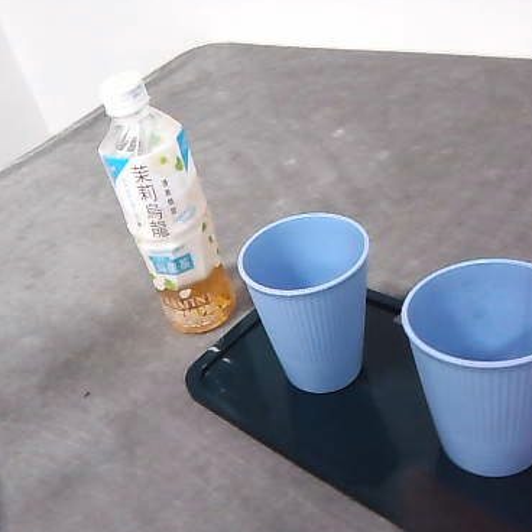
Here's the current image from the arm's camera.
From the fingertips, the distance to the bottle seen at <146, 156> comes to 0.342 metres.
